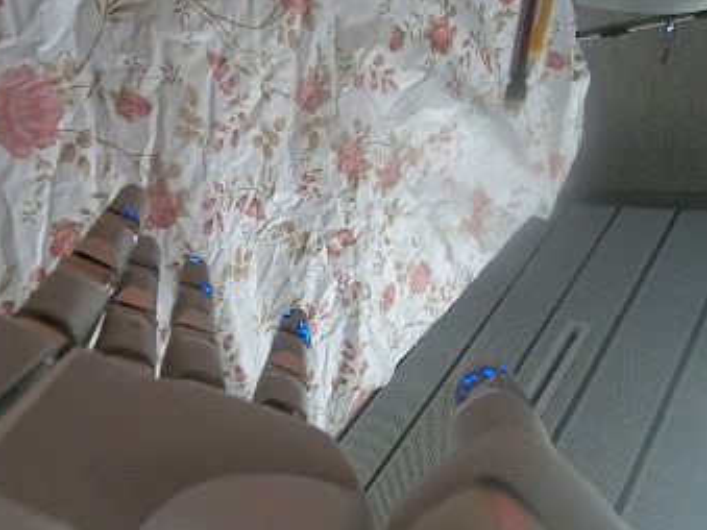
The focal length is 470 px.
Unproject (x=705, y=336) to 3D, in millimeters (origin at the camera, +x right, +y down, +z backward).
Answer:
(1038, 207, -1712)

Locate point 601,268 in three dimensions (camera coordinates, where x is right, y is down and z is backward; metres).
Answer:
(0.903, 0.014, -2.041)

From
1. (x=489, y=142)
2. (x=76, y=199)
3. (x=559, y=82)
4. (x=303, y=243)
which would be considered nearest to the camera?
(x=76, y=199)

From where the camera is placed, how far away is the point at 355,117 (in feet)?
2.427

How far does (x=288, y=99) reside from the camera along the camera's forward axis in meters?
0.667

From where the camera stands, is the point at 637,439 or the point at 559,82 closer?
the point at 559,82

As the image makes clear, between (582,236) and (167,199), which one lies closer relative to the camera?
(167,199)

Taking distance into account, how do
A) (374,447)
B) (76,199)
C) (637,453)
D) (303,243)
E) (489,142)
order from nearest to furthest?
(76,199) → (303,243) → (489,142) → (637,453) → (374,447)

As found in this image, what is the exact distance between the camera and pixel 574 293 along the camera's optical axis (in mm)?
1963

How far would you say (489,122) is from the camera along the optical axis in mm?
1005

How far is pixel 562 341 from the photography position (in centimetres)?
180.7

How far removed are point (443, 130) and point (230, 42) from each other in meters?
0.437

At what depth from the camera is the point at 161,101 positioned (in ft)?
1.745

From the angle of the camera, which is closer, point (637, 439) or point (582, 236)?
point (637, 439)

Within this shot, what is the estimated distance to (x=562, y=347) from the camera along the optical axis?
1786 millimetres

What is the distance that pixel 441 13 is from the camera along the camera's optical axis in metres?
0.830

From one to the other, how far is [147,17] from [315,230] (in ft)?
1.195

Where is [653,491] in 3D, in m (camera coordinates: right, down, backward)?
(0.734, 0.535, -1.386)

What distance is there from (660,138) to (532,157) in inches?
49.94

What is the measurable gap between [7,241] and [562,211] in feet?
7.594

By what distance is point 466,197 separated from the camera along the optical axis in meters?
1.024

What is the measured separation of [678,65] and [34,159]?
216.5cm

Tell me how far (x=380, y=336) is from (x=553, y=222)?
1654mm
